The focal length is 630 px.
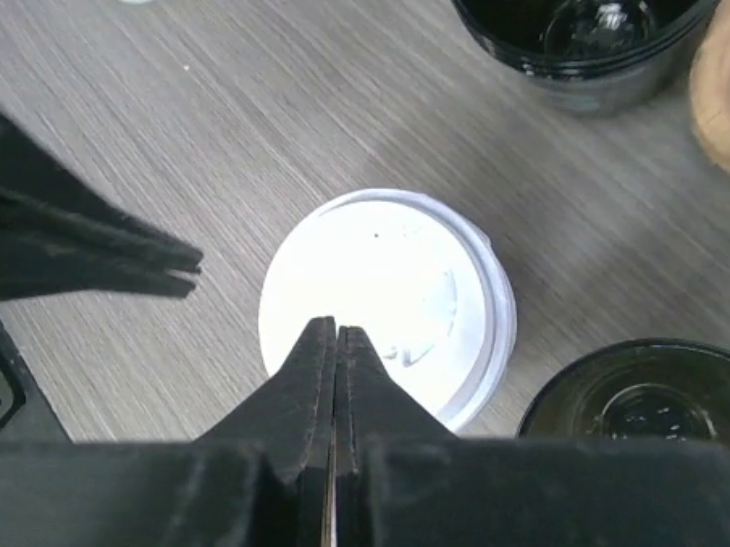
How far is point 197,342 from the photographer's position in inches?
14.16

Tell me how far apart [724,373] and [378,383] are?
13.8 cm

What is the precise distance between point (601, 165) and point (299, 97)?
161 millimetres

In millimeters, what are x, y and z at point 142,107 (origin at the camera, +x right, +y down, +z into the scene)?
(-138, -103, 386)

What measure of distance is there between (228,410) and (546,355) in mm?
174

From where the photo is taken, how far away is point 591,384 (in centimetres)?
27.1

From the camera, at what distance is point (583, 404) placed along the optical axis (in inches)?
10.74

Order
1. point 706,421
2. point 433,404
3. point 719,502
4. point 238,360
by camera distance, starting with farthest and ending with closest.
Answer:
point 238,360
point 706,421
point 433,404
point 719,502

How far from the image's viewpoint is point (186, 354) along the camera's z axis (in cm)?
36.2

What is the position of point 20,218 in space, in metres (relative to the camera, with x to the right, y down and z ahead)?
(-0.069, -0.011, 0.124)

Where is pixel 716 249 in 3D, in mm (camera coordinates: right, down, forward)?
(145, -10, 263)

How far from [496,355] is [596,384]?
0.09 m

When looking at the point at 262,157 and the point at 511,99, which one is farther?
the point at 262,157

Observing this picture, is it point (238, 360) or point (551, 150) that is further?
point (238, 360)

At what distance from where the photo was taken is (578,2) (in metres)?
0.28

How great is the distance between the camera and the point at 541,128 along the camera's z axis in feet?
0.96

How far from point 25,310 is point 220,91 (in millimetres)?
201

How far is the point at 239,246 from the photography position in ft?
1.16

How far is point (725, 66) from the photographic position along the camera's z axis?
0.21 meters

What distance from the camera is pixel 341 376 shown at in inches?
4.23

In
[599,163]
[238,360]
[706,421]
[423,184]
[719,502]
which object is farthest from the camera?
[238,360]

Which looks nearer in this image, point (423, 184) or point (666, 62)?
point (666, 62)

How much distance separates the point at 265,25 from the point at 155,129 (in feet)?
0.30
